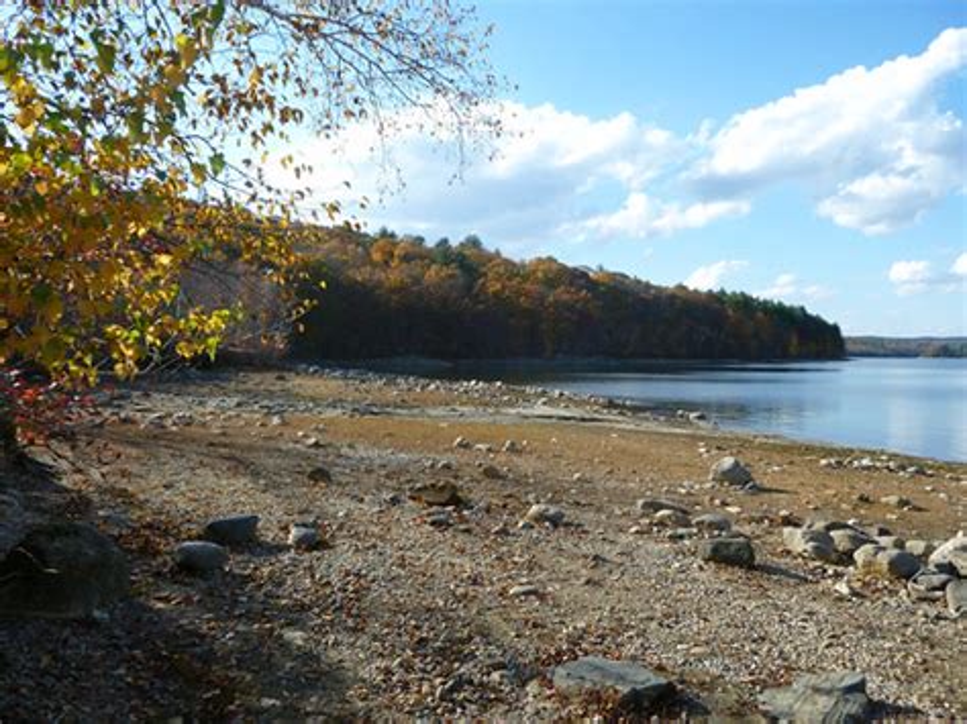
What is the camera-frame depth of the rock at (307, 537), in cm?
868.4
